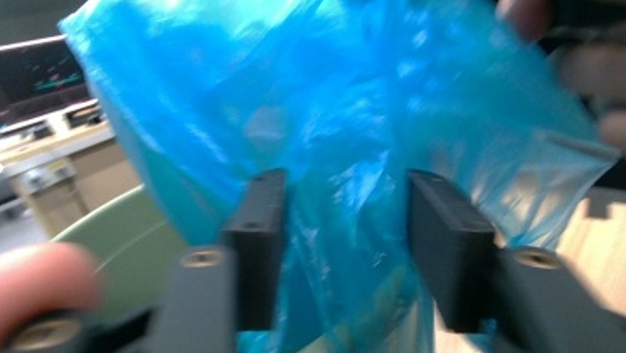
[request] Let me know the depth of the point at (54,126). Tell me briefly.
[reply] The depth is 5.1 feet.
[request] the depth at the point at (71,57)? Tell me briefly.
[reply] About 6.0 feet.
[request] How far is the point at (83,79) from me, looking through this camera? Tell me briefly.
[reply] About 6.1 feet from the camera.
